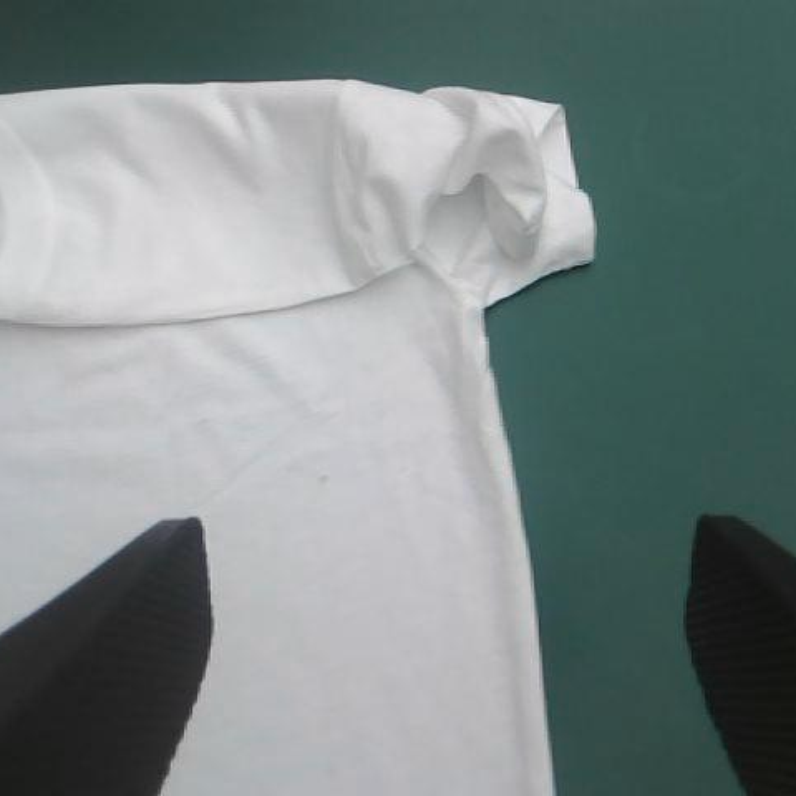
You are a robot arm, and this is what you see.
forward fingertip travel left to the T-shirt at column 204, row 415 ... 10 inches.
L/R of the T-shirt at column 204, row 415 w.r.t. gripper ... Left.
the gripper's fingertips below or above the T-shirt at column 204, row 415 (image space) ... Below.
